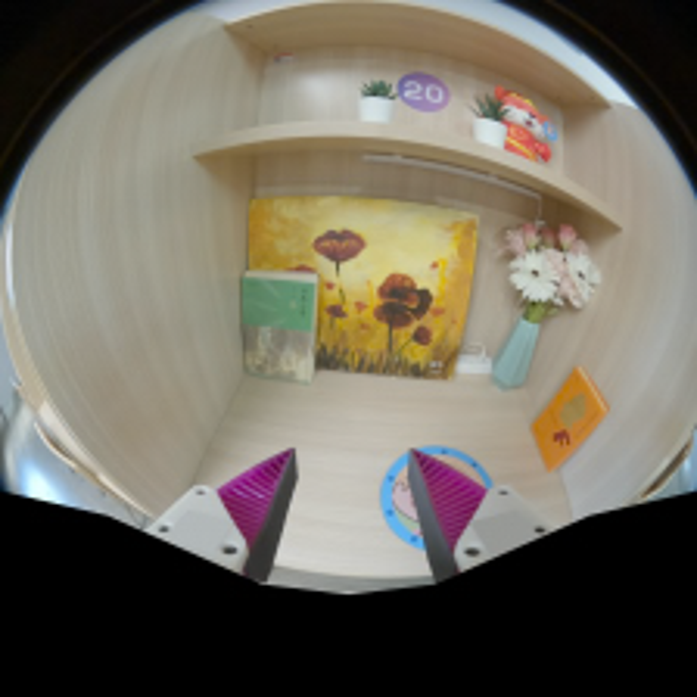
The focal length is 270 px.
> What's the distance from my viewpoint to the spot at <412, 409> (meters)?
roughly 0.574 m
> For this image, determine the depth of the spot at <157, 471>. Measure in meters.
roughly 0.295 m
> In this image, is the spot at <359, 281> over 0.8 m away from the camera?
no
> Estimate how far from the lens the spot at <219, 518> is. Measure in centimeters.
roughly 7.6 cm
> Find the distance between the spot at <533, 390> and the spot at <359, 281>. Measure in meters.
roughly 0.526 m
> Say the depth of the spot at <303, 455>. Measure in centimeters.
roughly 46.9 cm
